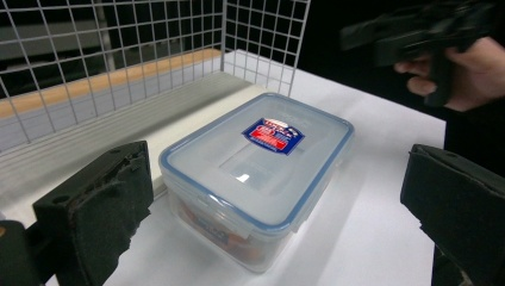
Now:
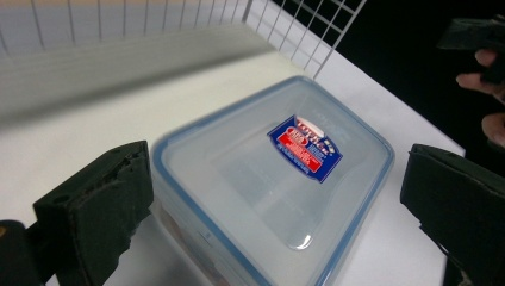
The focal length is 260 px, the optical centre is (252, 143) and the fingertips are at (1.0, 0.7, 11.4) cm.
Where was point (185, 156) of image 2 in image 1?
[184, 157]
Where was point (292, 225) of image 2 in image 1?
[267, 184]
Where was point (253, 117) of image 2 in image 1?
[230, 125]
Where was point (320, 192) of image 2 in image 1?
[288, 161]
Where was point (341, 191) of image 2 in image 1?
[305, 158]
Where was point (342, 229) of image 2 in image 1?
[309, 181]
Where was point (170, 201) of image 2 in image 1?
[177, 183]
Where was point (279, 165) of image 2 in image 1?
[253, 149]
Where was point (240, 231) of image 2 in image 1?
[228, 191]
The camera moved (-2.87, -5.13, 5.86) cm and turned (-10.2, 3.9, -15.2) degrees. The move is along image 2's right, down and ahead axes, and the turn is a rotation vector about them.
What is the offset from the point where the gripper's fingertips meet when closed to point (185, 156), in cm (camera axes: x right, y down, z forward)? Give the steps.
Match in image 1: (184, 157)
Lens distortion: small
Corrected for the turn = (184, 157) rotated by (10.2, -3.9, 15.2) degrees = (169, 89)
Parallax in y = 89 - 156 = -67 px
Pixels from centre = 89 - 143 = -54 px
Depth = (focal length · move down - pixels from centre · move ahead) / parallax = (260 · (-5.13) - (-54) · 5.86) / (-67) = (-1333.8 - (-316.44)) / (-67) = -1017.36 / (-67) = 15.2 cm
Right of the camera = (x - centre x) · depth / focal length = (185 - 252) · 15.2 / 260 = -3.9 cm
Down from the camera = (y - centre y) · depth / focal length = (156 - 143) · 15.2 / 260 = 0.8 cm
Offset = (right, down, depth) - fingertips = (-3.9, 0.8, 15.2) - (1.0, 0.7, 11.4) = (-4.9, 0.1, 3.8) cm
Between the fingers? no
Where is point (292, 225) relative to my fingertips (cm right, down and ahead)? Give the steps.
Match in image 1: (267, 184)
Lens distortion: small
Corrected for the turn = (267, 184) rotated by (10.2, -3.9, 15.2) degrees = (244, 138)
Parallax in y = 138 - 225 = -87 px
Pixels from centre = 138 - 143 = -5 px
Depth = (focal length · move down - pixels from centre · move ahead) / parallax = (260 · (-5.13) - (-5) · 5.86) / (-87) = (-1333.8 - (-29.3)) / (-87) = -1304.5 / (-87) = 15.0 cm
Right of the camera = (x - centre x) · depth / focal length = (292 - 252) · 15.0 / 260 = 2.3 cm
Down from the camera = (y - centre y) · depth / focal length = (225 - 143) · 15.0 / 260 = 4.7 cm
Offset = (right, down, depth) - fingertips = (2.3, 4.7, 15.0) - (1.0, 0.7, 11.4) = (1.3, 4.0, 3.6) cm
Between the fingers? no
